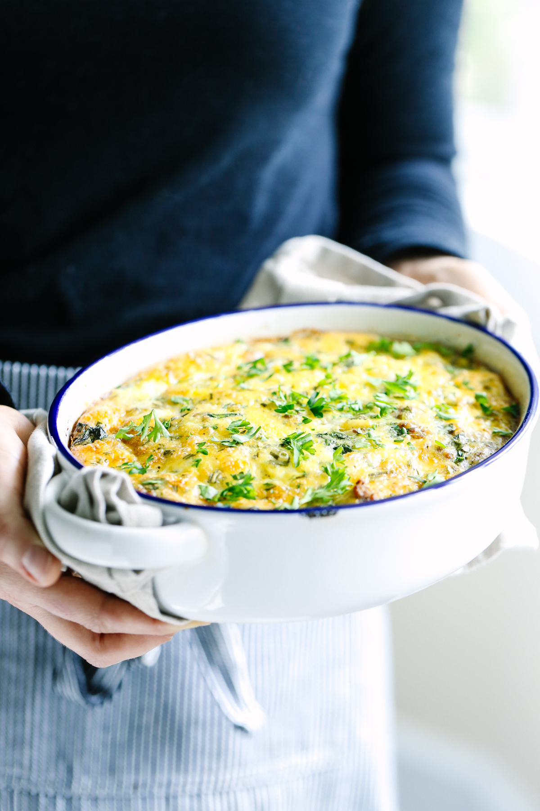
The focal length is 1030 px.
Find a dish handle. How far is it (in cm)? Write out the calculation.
Location: (121, 539)
Edge pixels: (45, 523), (204, 554)
Apparent span = √((204 − 45)² + (554 − 523)²) = 162 px
Physical span ≈ 8.5 cm
Distance from the camera = focal length × physical span / apparent span = 1030 × 8.5 / 162 = 54.0 cm
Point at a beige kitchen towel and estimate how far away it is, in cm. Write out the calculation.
Location: (92, 508)
Edge pixels: (24, 412), (179, 626)
Apparent span = √((179 − 24)² + (626 − 412)²) = 264 px
Physical span ≈ 14.4 cm
Distance from the camera = focal length × physical span / apparent span = 1030 × 14.4 / 264 = 56.2 cm
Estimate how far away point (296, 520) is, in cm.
55.1
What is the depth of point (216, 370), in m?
0.79
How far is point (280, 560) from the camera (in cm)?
56.4
